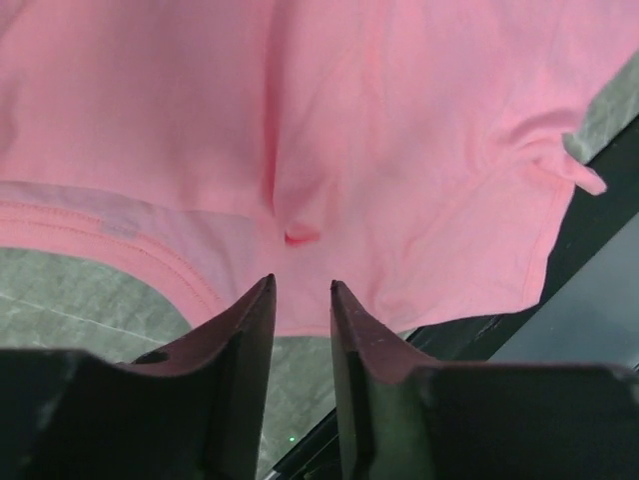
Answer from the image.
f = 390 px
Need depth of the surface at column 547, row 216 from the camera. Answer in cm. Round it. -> 34
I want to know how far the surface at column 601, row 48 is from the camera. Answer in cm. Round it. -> 27
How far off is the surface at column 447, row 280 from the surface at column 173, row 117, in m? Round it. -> 0.24
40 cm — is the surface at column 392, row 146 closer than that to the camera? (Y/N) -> Y.
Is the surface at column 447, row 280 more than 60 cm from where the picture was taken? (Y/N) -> N.
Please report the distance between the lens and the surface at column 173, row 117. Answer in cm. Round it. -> 18
